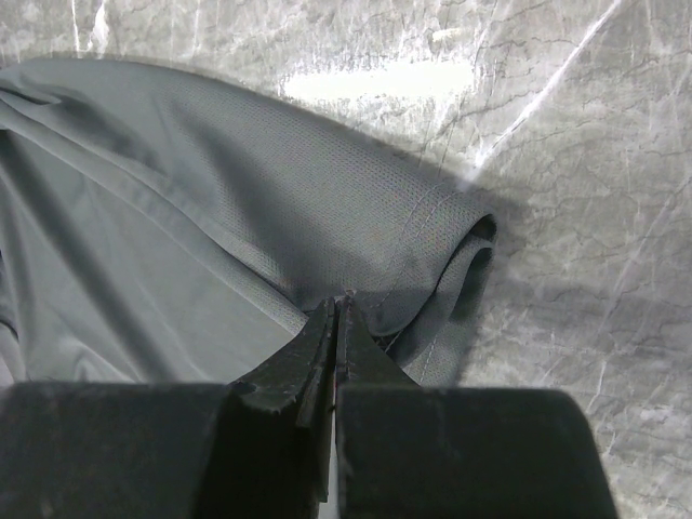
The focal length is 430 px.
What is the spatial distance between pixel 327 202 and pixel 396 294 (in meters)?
0.05

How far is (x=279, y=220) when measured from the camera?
0.20m

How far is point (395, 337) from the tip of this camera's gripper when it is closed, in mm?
40

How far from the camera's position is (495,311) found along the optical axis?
15.9 centimetres

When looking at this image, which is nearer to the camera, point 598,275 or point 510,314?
point 598,275

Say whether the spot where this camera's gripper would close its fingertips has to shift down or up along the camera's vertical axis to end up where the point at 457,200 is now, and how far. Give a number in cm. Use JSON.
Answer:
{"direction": "up", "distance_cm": 3.8}

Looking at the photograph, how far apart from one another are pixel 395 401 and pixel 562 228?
0.411ft

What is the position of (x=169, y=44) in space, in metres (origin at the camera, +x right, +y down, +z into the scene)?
(-0.092, -0.106, 0.210)

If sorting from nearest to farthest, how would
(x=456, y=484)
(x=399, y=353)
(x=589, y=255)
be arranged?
(x=456, y=484), (x=589, y=255), (x=399, y=353)

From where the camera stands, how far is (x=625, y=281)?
0.436ft

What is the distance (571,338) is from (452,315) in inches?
1.69

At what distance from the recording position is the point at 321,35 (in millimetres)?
163

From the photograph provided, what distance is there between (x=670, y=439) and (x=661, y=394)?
17 millimetres

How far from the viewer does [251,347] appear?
24.9cm

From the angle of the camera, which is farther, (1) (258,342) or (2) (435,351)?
(1) (258,342)

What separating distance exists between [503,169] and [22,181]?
364 millimetres

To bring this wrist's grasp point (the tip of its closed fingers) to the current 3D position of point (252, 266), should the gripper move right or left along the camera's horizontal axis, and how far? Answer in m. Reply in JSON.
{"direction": "left", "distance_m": 0.045}

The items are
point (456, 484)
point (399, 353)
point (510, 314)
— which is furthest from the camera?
point (399, 353)

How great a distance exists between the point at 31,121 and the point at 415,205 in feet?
0.91

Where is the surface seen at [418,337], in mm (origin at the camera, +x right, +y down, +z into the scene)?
(26, 33, 174)

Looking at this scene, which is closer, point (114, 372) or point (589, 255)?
point (589, 255)

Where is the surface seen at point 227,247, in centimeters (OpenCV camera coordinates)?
(-6.4, -0.5, 21.6)

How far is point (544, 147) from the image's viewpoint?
0.13 meters

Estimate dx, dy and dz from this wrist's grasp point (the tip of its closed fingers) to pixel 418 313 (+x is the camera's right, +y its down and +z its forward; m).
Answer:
(0.031, 0.004, 0.021)

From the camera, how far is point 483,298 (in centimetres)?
16.0

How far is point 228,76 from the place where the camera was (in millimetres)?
195

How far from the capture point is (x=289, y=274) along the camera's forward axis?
204mm
